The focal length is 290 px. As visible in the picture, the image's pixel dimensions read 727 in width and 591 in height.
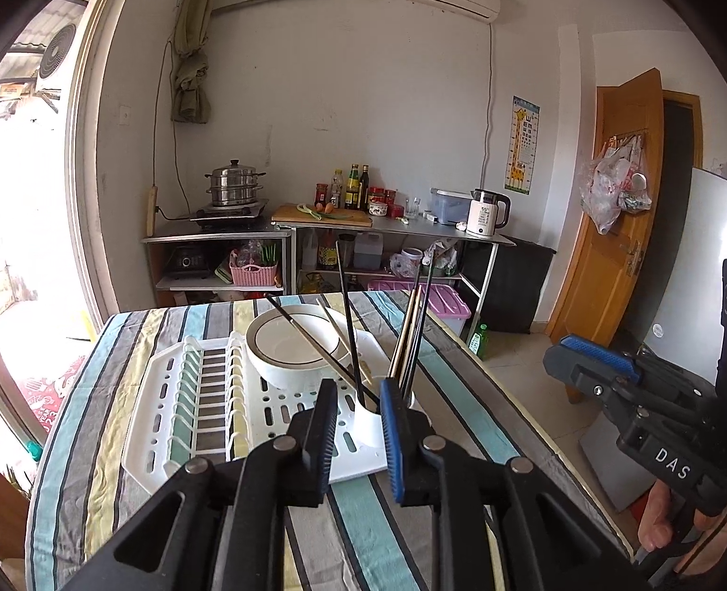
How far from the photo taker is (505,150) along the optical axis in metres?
1.41

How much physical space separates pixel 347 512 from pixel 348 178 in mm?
1427

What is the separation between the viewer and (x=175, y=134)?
1.09 meters

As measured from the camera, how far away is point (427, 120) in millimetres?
1302

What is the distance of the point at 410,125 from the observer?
1.31 m

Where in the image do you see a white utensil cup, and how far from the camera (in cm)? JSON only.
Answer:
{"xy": [369, 424], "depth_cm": 26.4}

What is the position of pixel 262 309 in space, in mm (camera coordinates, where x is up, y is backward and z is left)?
(-25, -512, 186)

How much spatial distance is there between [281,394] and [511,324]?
1.75 m

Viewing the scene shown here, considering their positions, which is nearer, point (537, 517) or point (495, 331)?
point (537, 517)

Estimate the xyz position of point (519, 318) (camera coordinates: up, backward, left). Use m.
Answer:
(-0.143, -1.716, -1.029)

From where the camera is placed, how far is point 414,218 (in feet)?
4.62

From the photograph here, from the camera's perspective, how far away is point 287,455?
0.222 ft

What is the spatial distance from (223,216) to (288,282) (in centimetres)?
38.2

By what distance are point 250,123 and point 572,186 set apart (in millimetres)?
1839

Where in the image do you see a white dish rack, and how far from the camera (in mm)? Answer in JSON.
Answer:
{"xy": [196, 412], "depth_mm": 283}

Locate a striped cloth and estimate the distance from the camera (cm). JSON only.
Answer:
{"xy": [399, 517], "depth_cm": 21.3}

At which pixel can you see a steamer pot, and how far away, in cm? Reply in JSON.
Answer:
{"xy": [234, 183], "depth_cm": 103.7}

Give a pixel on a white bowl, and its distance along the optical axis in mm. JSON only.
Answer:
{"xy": [291, 351], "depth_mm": 350}

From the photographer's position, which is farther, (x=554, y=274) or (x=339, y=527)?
(x=554, y=274)

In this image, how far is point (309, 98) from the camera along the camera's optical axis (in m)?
1.19

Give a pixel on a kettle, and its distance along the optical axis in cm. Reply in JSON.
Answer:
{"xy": [487, 214], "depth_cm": 115.5}

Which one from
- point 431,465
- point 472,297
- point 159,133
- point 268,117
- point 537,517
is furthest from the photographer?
point 472,297

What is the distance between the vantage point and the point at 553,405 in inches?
45.96
